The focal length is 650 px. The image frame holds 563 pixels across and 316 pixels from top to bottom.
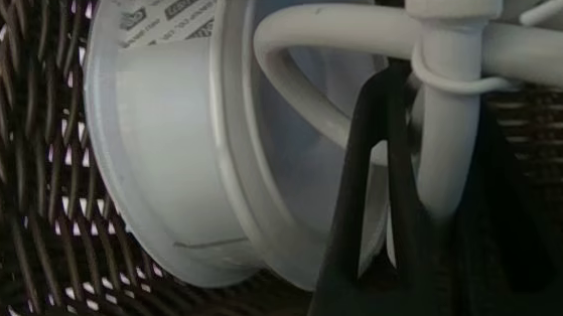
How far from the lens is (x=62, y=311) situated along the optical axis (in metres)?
0.181

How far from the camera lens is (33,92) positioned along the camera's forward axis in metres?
0.199

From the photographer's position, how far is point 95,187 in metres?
0.206

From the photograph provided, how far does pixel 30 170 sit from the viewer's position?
0.195 meters

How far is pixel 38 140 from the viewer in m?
0.197

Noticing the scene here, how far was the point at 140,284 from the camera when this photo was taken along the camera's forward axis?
0.198m
